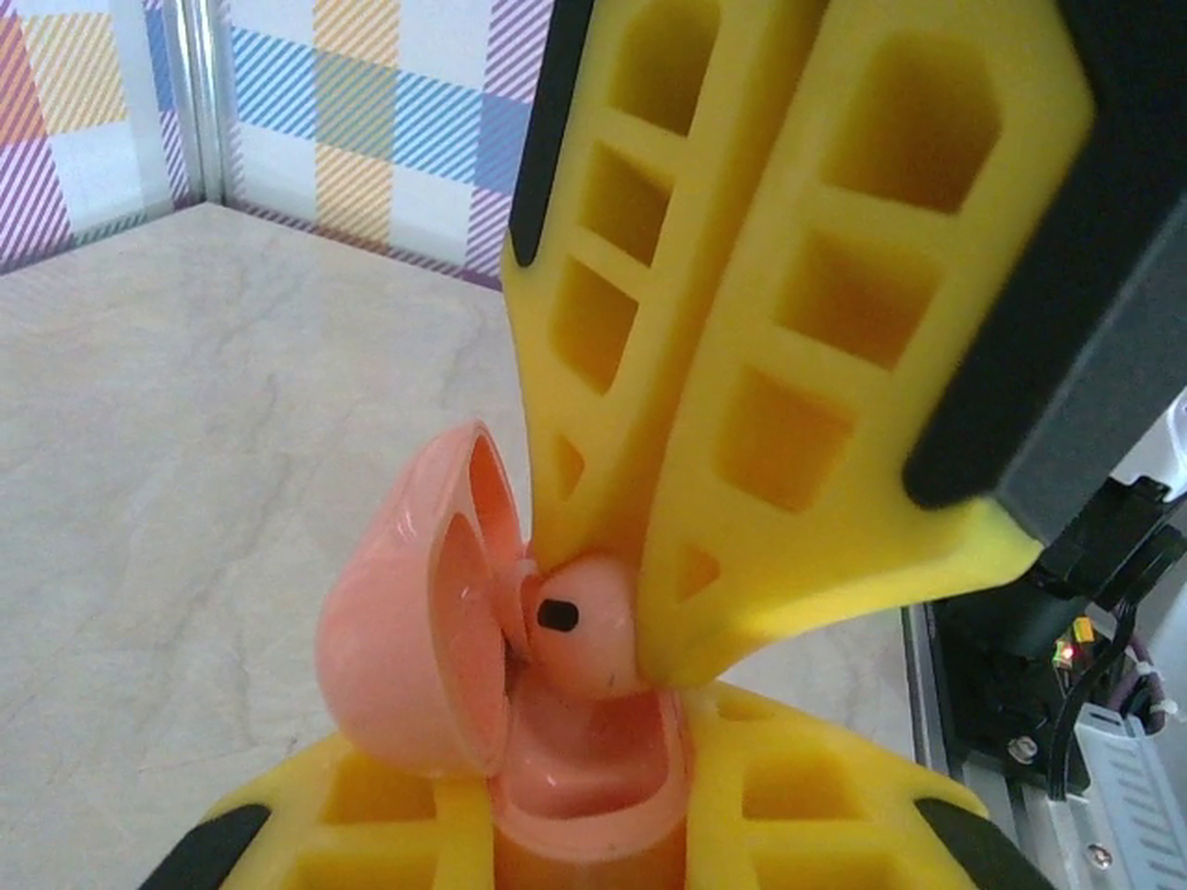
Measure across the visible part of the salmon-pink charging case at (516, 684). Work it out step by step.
Actual size ≈ 3.8 cm
Edge pixels: (366, 532), (664, 834)
Apparent size = √((664 − 366)² + (834 − 532)²) = 424 px
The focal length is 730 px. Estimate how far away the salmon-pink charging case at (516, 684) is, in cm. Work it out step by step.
Depth = focal length × actual size / apparent size = 730 × 3.8 / 424 = 6.5 cm
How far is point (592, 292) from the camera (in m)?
0.073
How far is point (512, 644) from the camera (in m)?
0.080
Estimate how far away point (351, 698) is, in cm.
6.0
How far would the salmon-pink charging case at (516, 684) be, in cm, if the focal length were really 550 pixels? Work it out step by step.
Depth = focal length × actual size / apparent size = 550 × 3.8 / 424 = 4.9 cm
